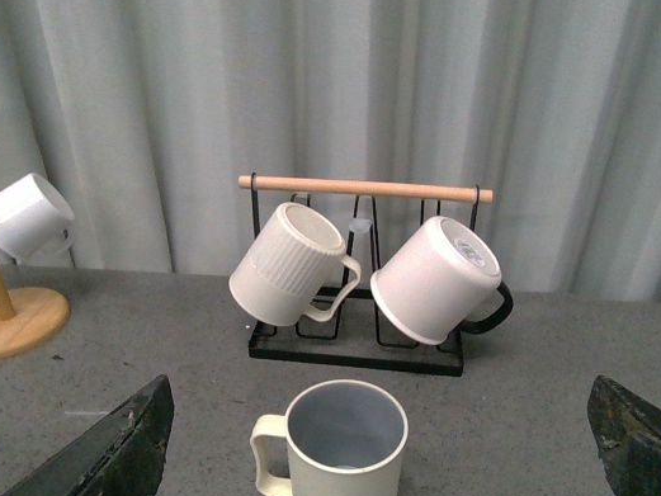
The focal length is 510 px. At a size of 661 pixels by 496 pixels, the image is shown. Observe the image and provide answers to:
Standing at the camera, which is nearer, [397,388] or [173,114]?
[397,388]

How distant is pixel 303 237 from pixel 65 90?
33.2cm

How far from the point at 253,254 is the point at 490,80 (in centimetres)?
32.3

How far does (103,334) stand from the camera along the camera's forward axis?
1.872 ft

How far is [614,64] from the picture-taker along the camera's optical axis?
0.529 metres

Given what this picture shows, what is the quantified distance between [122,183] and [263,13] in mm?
265

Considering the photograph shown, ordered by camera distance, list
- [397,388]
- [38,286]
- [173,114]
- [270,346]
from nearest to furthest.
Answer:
1. [397,388]
2. [270,346]
3. [173,114]
4. [38,286]

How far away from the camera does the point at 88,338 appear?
563mm

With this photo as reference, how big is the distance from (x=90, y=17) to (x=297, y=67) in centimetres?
22.0

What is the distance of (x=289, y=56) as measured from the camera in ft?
1.896

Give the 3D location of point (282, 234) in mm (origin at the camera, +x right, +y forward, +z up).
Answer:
(-43, 453, 12)

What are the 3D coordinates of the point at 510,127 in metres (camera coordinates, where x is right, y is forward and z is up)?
(0.217, 0.616, 0.145)

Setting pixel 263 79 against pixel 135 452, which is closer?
pixel 135 452

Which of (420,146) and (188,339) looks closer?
(188,339)

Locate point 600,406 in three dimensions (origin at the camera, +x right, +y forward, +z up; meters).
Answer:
(0.051, 0.094, -0.030)

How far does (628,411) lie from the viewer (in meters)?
0.085

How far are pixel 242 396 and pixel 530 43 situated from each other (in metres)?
0.490

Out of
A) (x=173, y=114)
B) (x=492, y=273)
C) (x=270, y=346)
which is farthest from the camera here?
(x=173, y=114)

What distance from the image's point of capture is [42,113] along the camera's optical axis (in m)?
0.616

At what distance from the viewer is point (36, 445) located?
42.9 cm

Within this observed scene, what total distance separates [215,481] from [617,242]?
56.4cm

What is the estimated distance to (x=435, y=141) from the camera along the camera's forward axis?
2.004 feet

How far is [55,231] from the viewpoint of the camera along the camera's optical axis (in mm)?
539
